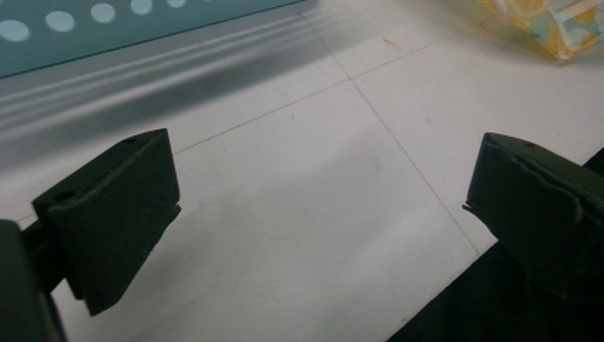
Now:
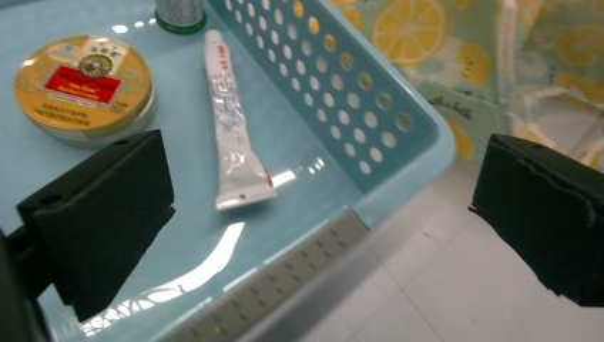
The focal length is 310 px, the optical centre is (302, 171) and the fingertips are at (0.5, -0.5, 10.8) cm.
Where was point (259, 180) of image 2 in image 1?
out of view
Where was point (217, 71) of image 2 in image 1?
out of view
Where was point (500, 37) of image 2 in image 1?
out of view
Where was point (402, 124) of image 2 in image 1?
out of view
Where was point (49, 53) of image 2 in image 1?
out of view
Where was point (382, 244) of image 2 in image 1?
[336, 39]
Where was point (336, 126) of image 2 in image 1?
out of view
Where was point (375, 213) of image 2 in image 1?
out of view
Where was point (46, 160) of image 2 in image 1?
out of view
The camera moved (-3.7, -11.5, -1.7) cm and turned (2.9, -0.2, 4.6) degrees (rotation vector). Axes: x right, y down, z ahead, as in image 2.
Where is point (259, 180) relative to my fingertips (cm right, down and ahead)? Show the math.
Same point in image 1: out of view, so can't triangulate
Estimated depth ~ 17.9 cm
Right of the camera = (x - centre x) * depth / focal length = (259 - 302) * 17.9 / 310 = -2.5 cm
Down from the camera = (y - centre y) * depth / focal length = (180 - 171) * 17.9 / 310 = 0.5 cm
From the fingertips = (right, down, depth) - fingertips = (-2.5, 0.5, 17.9) - (0.5, -0.5, 10.8) = (-3.0, 1.0, 7.1) cm
Between the fingers? no
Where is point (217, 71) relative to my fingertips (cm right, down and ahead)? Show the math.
Same point in image 1: out of view, so can't triangulate
Estimated depth ~ 20.5 cm
Right of the camera = (x - centre x) * depth / focal length = (217 - 302) * 20.5 / 310 = -5.6 cm
Down from the camera = (y - centre y) * depth / focal length = (71 - 171) * 20.5 / 310 = -6.6 cm
From the fingertips = (right, down, depth) - fingertips = (-5.6, -6.6, 20.5) - (0.5, -0.5, 10.8) = (-6.1, -6.1, 9.7) cm
Between the fingers? no
